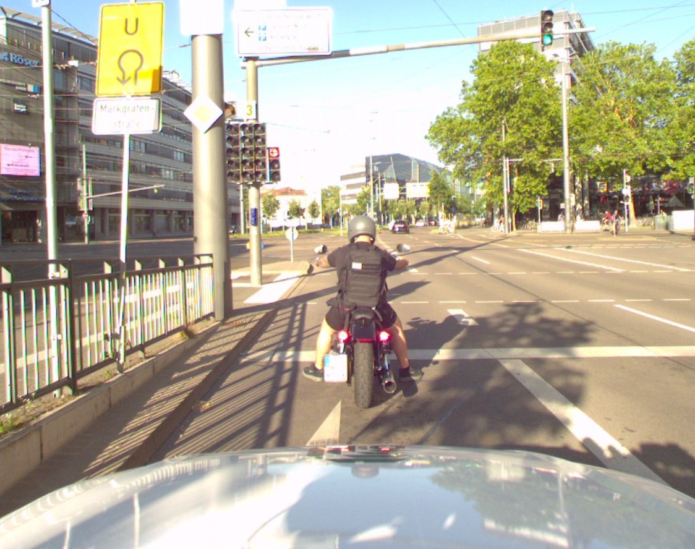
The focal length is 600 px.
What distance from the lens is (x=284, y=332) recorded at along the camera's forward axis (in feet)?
27.5

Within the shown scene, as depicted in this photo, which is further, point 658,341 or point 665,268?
point 665,268

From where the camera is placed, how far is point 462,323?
884 centimetres

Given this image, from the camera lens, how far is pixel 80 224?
75507 mm

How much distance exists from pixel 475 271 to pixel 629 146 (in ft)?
158

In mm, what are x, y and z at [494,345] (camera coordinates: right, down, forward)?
(1784, 825, 7394)

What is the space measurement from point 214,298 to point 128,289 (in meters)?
6.19

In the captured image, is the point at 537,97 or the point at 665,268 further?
the point at 537,97

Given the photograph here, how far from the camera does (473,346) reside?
735 cm

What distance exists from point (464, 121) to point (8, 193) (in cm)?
4903

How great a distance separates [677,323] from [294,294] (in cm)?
693

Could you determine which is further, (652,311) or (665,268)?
(665,268)

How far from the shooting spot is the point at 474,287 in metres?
13.4

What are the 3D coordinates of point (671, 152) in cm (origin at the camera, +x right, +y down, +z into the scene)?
(3102, -1163, 5667)

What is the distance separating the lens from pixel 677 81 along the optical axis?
208 ft

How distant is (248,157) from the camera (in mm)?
13701

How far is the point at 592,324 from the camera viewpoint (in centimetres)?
870

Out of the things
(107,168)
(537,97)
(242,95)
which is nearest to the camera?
(242,95)

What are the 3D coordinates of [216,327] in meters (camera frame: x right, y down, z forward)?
(-1.77, 0.68, 8.14)

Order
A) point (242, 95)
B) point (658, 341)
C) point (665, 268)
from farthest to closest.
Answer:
point (665, 268)
point (242, 95)
point (658, 341)

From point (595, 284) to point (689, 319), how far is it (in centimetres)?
487

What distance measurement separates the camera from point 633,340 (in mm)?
7535

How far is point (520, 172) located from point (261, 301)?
65.7m
